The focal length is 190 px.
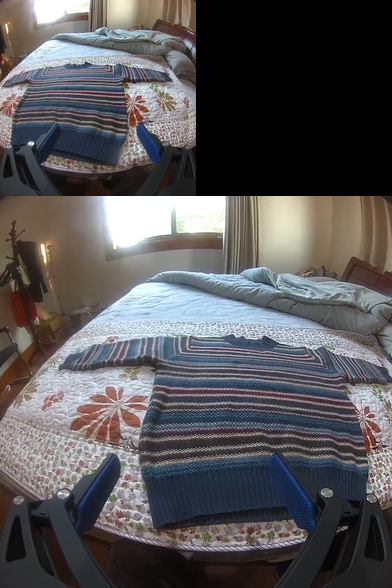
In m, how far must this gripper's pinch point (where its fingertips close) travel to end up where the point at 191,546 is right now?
0.19

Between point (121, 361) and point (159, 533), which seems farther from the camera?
point (121, 361)

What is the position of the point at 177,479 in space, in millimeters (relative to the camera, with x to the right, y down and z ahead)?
(-28, 137, 265)

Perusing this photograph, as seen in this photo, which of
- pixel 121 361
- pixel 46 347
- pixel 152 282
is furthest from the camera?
pixel 46 347

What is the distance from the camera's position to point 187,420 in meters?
0.35

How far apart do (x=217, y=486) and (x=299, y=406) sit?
0.839 ft

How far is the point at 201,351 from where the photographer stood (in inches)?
21.36

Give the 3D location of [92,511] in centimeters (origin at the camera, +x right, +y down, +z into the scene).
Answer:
(-5.2, 5.9, 6.7)

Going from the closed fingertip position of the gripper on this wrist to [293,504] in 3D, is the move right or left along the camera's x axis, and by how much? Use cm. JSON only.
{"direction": "right", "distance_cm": 5.3}

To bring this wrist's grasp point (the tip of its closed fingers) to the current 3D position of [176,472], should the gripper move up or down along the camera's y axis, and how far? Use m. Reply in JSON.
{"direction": "down", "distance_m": 0.087}

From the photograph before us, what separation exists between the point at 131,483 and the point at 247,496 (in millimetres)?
184

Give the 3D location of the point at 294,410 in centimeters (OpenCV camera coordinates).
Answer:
(21.3, 3.8, 36.1)

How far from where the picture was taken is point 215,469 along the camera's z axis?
27.9 cm

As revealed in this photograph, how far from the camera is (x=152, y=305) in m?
0.98

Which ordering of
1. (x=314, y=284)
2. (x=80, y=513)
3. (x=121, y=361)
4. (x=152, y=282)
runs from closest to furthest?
(x=80, y=513) < (x=121, y=361) < (x=314, y=284) < (x=152, y=282)

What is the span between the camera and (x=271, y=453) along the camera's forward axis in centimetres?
29.4

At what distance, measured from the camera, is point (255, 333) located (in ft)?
2.25

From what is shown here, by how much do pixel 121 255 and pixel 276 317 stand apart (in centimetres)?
193.1

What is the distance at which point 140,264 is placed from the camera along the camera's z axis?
170.9 cm

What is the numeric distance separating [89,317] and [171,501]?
2.31 m

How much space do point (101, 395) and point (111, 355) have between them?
0.19 m

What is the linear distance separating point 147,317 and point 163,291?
0.49 metres

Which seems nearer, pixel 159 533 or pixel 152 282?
pixel 159 533

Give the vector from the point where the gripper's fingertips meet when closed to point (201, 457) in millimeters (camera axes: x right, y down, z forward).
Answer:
(11, 68, 167)

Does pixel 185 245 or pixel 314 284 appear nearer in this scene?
pixel 314 284

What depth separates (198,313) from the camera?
893 mm

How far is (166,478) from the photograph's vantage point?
0.872 feet
